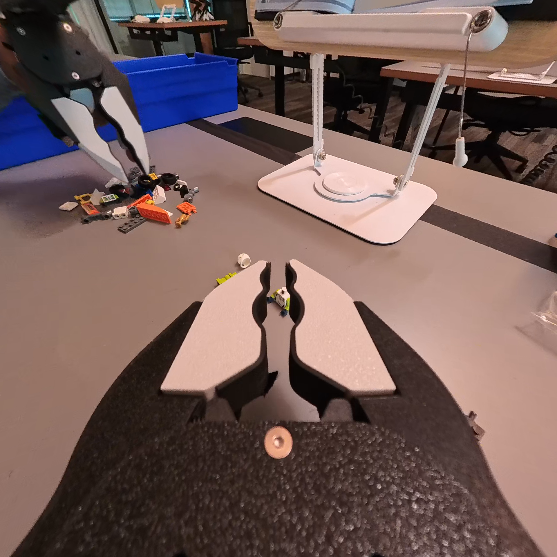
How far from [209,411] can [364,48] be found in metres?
0.32

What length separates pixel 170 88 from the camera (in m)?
0.51

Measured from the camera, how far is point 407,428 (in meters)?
0.06

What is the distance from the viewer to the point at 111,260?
259 millimetres

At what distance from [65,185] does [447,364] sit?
0.55 m

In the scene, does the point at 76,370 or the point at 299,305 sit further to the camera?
the point at 76,370

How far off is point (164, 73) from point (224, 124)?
143 mm

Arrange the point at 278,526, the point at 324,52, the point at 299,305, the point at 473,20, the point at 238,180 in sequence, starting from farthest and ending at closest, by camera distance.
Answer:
1. the point at 238,180
2. the point at 324,52
3. the point at 473,20
4. the point at 299,305
5. the point at 278,526

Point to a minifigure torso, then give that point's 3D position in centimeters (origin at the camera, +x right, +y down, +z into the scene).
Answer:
(281, 298), at (0.3, 1.8, 20.7)

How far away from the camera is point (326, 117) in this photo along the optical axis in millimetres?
2905

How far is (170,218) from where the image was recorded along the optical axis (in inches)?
12.22

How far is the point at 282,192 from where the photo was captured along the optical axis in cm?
34.3

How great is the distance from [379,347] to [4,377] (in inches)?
10.43

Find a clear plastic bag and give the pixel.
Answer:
(542,325)

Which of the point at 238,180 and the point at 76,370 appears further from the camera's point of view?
the point at 238,180

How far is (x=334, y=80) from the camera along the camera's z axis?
174.6cm

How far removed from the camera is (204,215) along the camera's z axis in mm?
312

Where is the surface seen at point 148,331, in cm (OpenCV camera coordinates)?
(-11.1, 4.5, 20.0)

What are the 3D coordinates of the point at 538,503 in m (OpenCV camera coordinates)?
(0.142, 0.122, 0.127)

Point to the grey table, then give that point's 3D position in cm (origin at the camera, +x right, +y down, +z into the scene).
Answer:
(174, 278), at (-10.7, 0.0, 23.9)
